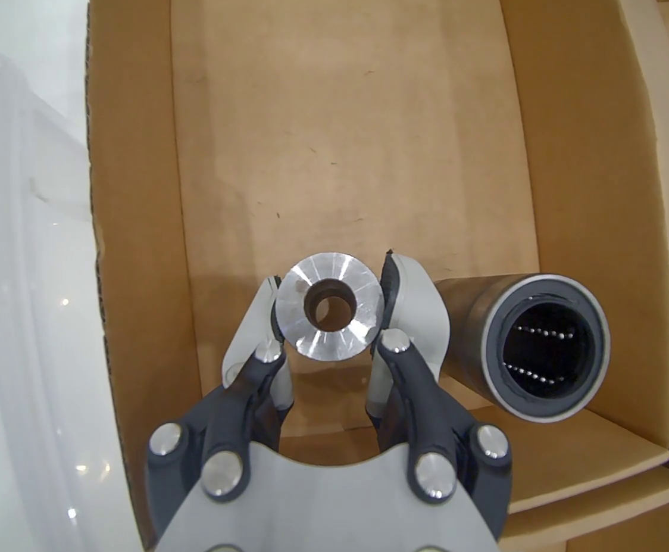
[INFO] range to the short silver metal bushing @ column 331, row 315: 15.5 centimetres.
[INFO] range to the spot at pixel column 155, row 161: 12.9 centimetres.
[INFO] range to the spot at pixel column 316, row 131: 15.7 centimetres.
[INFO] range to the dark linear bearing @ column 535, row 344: 10.7 centimetres.
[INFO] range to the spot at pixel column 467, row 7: 16.4 centimetres.
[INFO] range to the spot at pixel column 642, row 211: 10.9 centimetres.
